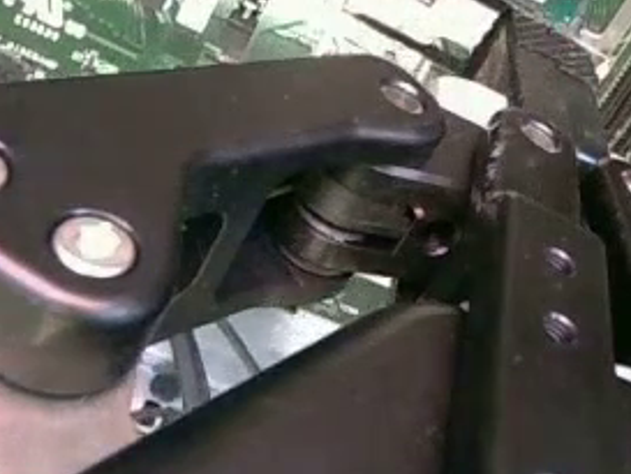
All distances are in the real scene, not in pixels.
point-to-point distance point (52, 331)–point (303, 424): 2.0 centimeters
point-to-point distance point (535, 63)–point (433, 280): 5.3 centimeters
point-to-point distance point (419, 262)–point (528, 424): 4.8 centimeters
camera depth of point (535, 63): 14.8 centimeters
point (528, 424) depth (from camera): 7.2 centimeters
